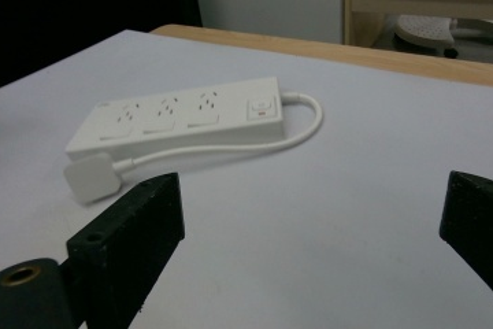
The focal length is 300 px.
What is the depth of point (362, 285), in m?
0.181
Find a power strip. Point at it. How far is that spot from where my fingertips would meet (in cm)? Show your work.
Where the fingertips would meet: pixel (309, 181), depth: about 11.2 cm
Power strip: pixel (222, 114), depth: about 29.1 cm
Forward = object depth - fingertip depth = 29.1 - 11.2 = 17.9 cm
Right of the fingertips: about -7.1 cm
Down from the fingertips: about -5.5 cm
Total distance = sqrt(forward^2 + right^2 + down^2) = sqrt(17.9^2 + (-7.1)^2 + (-5.5)^2) = 20.0 cm
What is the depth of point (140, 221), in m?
0.072
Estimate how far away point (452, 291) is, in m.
0.172
